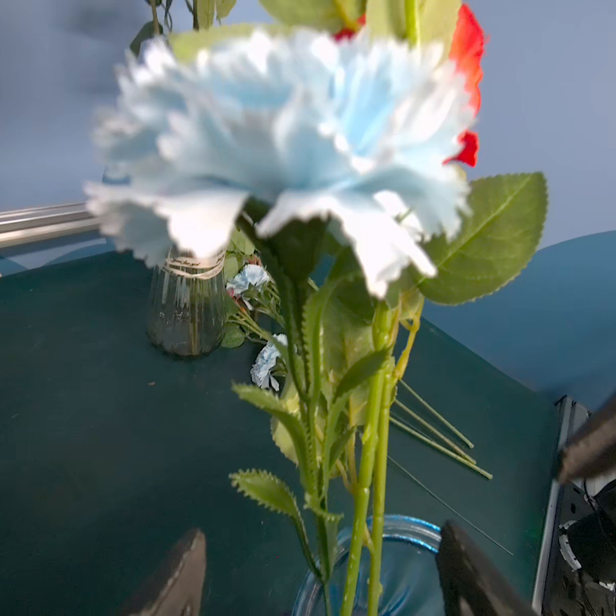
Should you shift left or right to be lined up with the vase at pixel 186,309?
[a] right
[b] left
b
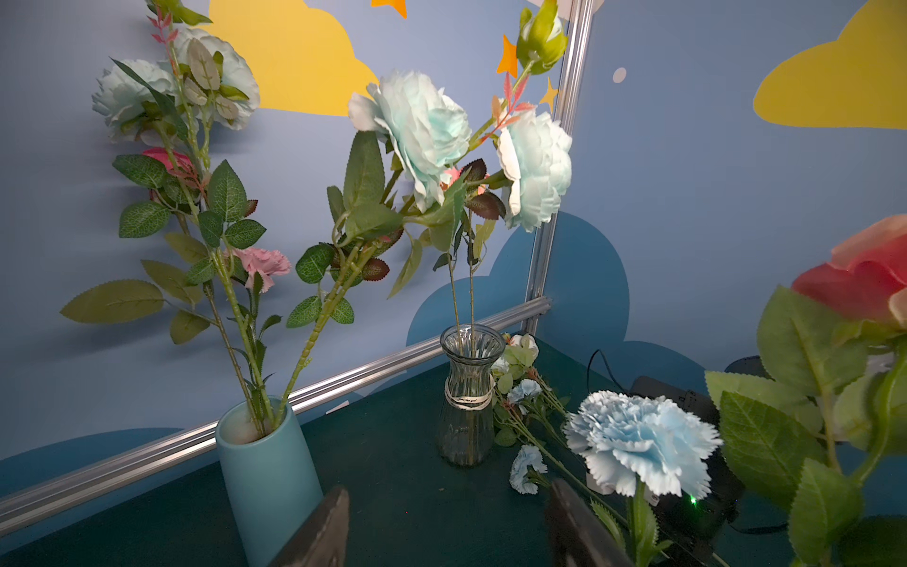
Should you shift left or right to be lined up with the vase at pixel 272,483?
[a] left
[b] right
a
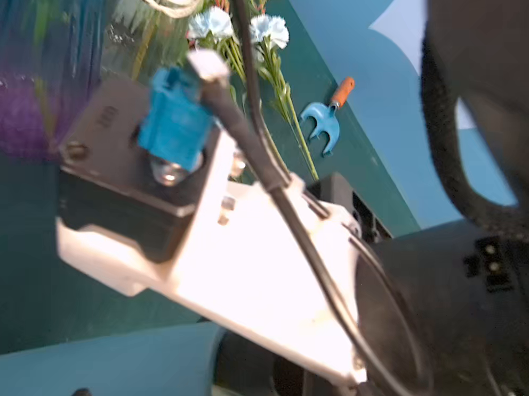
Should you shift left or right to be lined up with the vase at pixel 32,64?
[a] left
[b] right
a
